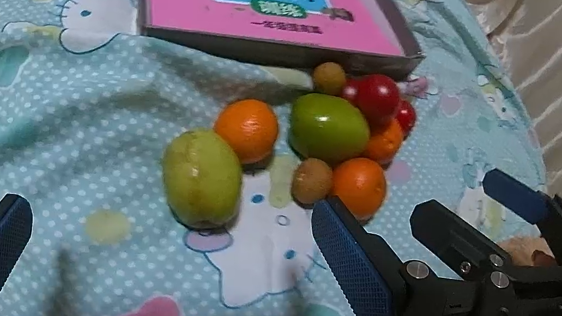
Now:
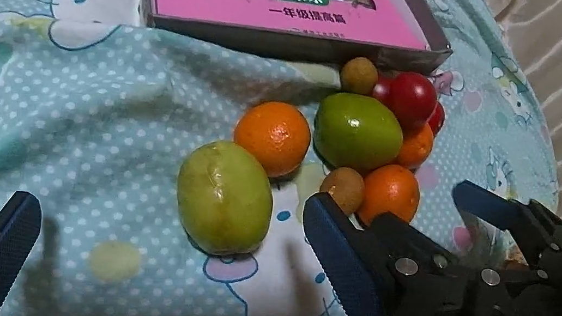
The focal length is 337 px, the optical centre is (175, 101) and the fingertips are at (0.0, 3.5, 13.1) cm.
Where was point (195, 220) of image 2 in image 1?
[175, 193]
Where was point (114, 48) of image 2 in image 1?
[113, 52]
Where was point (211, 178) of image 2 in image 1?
[188, 155]
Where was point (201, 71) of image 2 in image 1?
[185, 72]
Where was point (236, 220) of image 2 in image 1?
[208, 192]
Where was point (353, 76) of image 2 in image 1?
[321, 77]
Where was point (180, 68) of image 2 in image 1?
[167, 70]
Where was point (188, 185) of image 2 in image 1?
[170, 164]
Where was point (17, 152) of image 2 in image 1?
[30, 133]
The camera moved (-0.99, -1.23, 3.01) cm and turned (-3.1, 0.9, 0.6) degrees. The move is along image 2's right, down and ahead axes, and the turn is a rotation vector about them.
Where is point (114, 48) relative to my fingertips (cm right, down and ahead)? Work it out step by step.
Match in image 1: (113, 52)
Lens distortion: small
With the camera's turn undone = (113, 52) rotated by (3.1, -0.9, -0.6) degrees = (106, 34)
Parallax in y = 34 - 48 = -14 px
Pixels from centre = 34 - 101 = -67 px
Depth = (focal length × move down - pixels from centre × move ahead) / parallax = (337 × (-1.23) - (-67) × 3.01) / (-14) = (-414.51 - (-201.67)) / (-14) = -212.84 / (-14) = 15.2 cm
Right of the camera = (x - centre x) × depth / focal length = (114 - 175) × 15.2 / 337 = -2.8 cm
Down from the camera = (y - centre y) × depth / focal length = (48 - 101) × 15.2 / 337 = -2.4 cm
Offset = (right, down, depth) - fingertips = (-2.8, -2.4, 15.2) - (0.0, 3.5, 13.1) = (-2.8, -5.9, 2.1) cm
Between the fingers? no
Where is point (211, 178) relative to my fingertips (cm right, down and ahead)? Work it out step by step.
Match in image 1: (188, 155)
Lens distortion: small
With the camera's turn undone = (188, 155) rotated by (3.1, -0.9, -0.6) degrees = (183, 136)
Parallax in y = 136 - 178 = -42 px
Pixels from centre = 136 - 101 = 35 px
Depth = (focal length × move down - pixels from centre × move ahead) / parallax = (337 × (-1.23) - 35 × 3.01) / (-42) = (-414.51 - 105.35) / (-42) = -519.86 / (-42) = 12.4 cm
Right of the camera = (x - centre x) × depth / focal length = (211 - 175) × 12.4 / 337 = 1.3 cm
Down from the camera = (y - centre y) × depth / focal length = (178 - 101) × 12.4 / 337 = 2.8 cm
Offset = (right, down, depth) - fingertips = (1.3, 2.8, 12.4) - (0.0, 3.5, 13.1) = (1.3, -0.7, -0.7) cm
Between the fingers? yes
